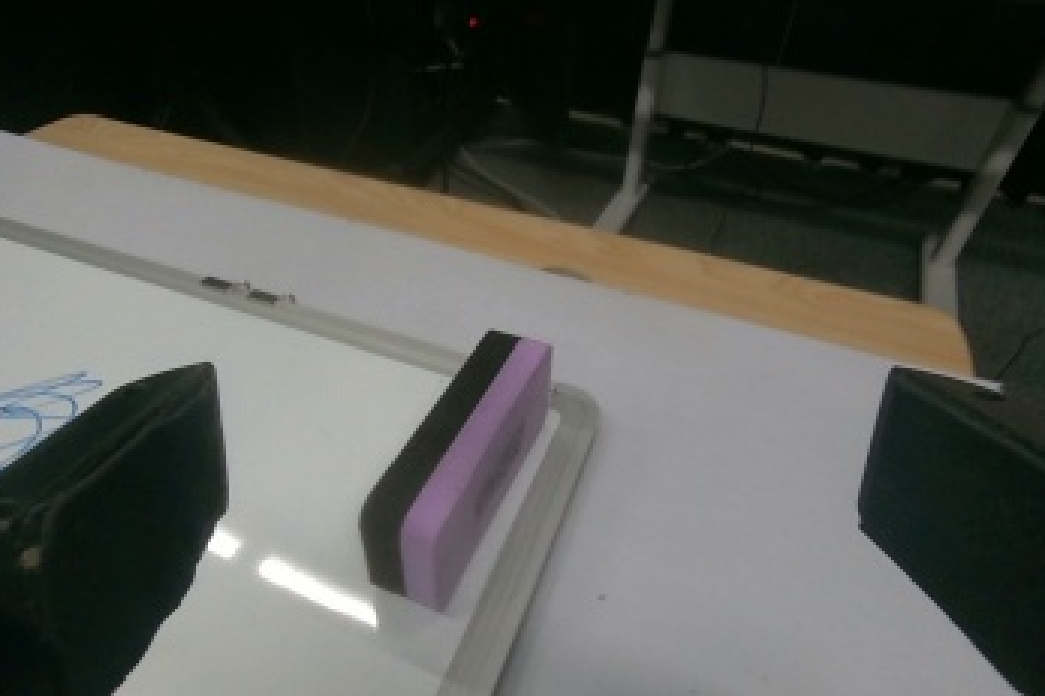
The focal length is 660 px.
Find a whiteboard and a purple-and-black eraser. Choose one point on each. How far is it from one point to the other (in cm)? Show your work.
Whiteboard: at (4, 320), depth: about 36.0 cm
Purple-and-black eraser: at (435, 498), depth: about 21.3 cm
Difference in the image plane: about 25.6 cm
Depth difference = 36.0 - 21.3 = 14.7 cm
Straight-line distance = sqrt(difference in the image plane^2 + depth difference^2) = sqrt(25.6^2 + 14.7^2) = 29.5 cm
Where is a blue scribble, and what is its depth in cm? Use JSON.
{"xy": [16, 417], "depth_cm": 30.6}
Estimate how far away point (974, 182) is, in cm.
138.3
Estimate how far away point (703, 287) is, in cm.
43.7
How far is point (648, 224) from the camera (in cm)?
166.9
